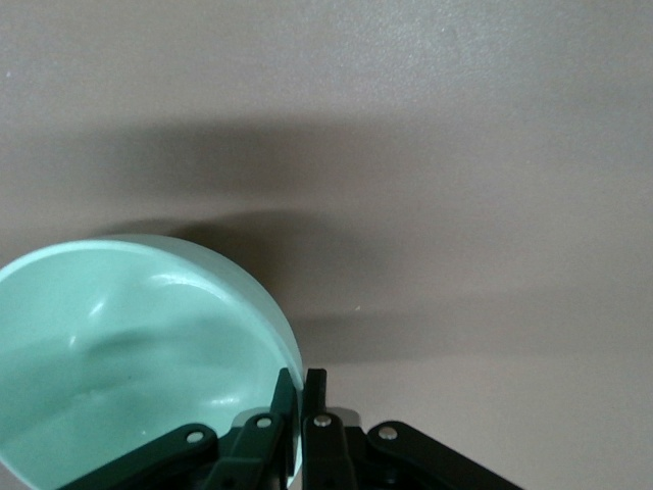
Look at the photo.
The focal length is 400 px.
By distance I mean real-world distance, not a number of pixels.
point x=205, y=305–point x=367, y=426 distance ... 4.3 inches
spatial distance point x=240, y=288 to point x=407, y=149 ... 3.5 inches
point x=367, y=426 distance from viewpoint ... 8.5 inches
point x=279, y=389 camera range ... 5.5 inches
line length point x=385, y=61 to point x=279, y=389 ... 5.1 inches
